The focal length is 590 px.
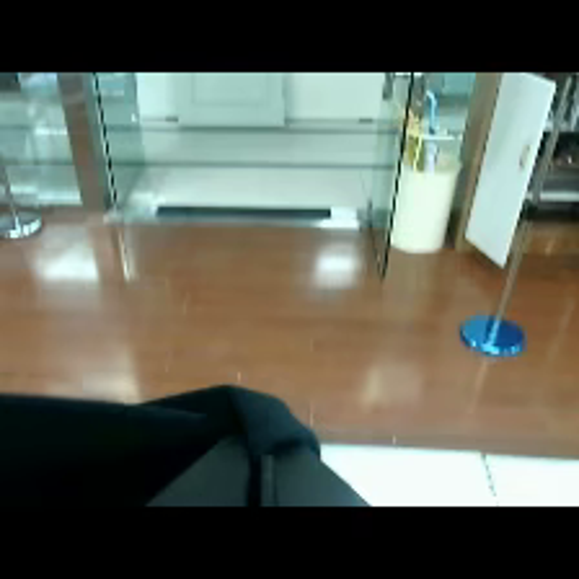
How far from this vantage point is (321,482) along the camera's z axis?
144mm

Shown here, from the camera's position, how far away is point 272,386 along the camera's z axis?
1.025 metres

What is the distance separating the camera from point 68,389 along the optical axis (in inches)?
39.81
